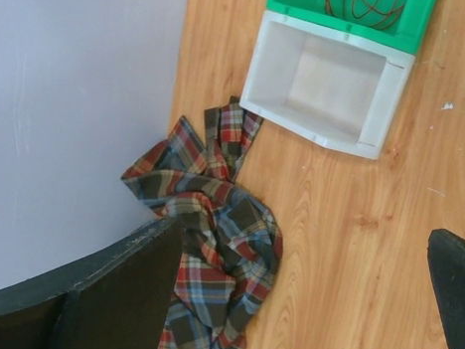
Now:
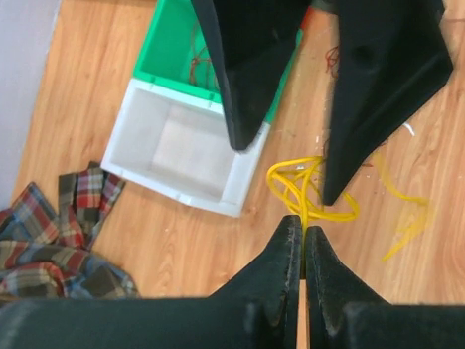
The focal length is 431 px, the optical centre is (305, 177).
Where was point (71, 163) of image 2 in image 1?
[214, 98]
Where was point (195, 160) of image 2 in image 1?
[331, 96]
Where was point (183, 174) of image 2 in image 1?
[319, 110]
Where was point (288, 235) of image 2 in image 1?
on the gripper
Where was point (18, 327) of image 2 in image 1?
on the gripper
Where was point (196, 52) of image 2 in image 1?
out of view
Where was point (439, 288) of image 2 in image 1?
out of view
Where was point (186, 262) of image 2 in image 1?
[322, 201]
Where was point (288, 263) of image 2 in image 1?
on the gripper
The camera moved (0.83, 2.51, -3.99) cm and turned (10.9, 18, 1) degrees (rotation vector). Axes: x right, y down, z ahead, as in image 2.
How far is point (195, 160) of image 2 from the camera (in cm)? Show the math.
In image 1: (331, 96)
Lens distortion: small
Without the rotation = (331, 96) rotated by (-10.9, -18, -1) degrees = (193, 179)
Parallax in y = 179 - 160 = 19 px
Pixels from centre = 179 - 177 = 2 px
Depth = (focal length × move down - pixels from centre × move ahead) / parallax = (431 × 2.51 - 2 × (-3.99)) / 19 = (1081.81 - (-7.98)) / 19 = 1089.79 / 19 = 57.4 cm
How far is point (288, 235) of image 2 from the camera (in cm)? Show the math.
In image 1: it moves with the camera, so can't triangulate
Depth by eye ≈ 12.7 cm
